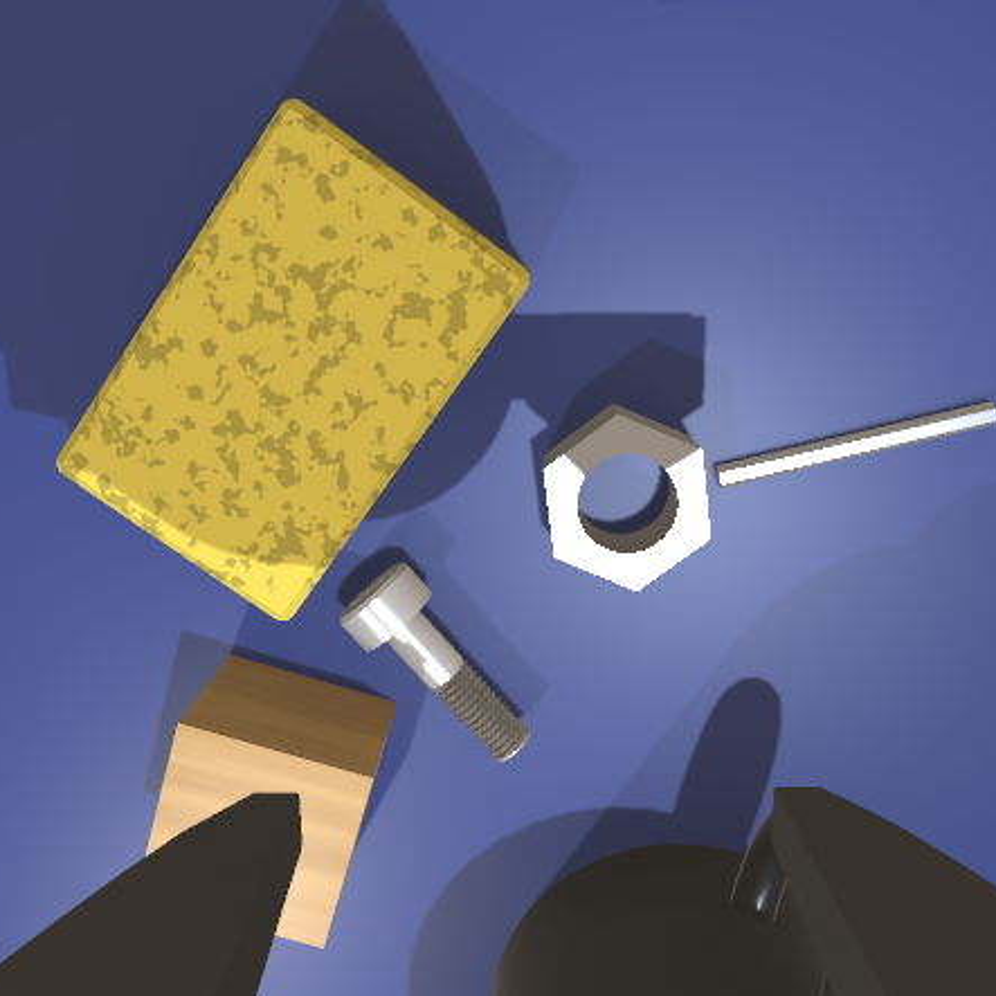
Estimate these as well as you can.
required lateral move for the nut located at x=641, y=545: Right.
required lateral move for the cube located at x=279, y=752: Left.
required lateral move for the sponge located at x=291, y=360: Left.
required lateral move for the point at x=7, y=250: Left.
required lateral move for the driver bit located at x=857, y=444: Right.
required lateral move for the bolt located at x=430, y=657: Left.
